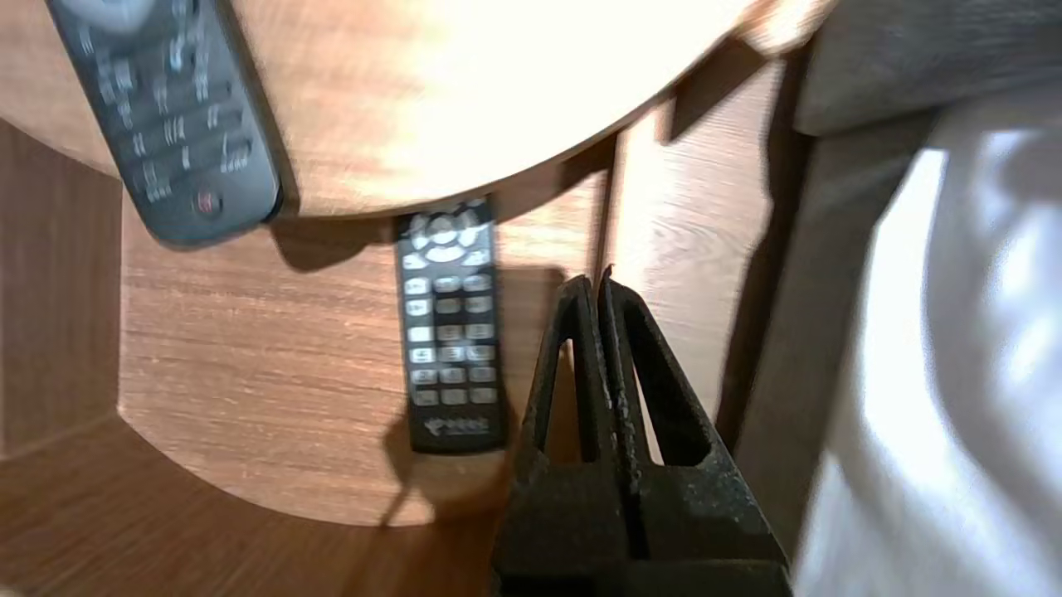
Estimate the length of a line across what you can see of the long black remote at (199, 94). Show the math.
Physical size ≈ 4.9 cm
Edge pixels: (102, 134), (256, 72)
Apparent size = √((256 - 102)² + (134 - 72)²) = 166 px
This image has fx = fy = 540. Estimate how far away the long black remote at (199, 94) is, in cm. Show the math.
Depth = focal length · physical size / apparent size = 540 · 4.9 / 166 = 15.9 cm
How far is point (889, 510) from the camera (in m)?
0.403
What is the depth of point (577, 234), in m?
0.276
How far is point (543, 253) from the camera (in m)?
0.277
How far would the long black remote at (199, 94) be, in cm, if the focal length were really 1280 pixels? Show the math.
Depth = focal length · physical size / apparent size = 1280 · 4.9 / 166 = 37.8 cm
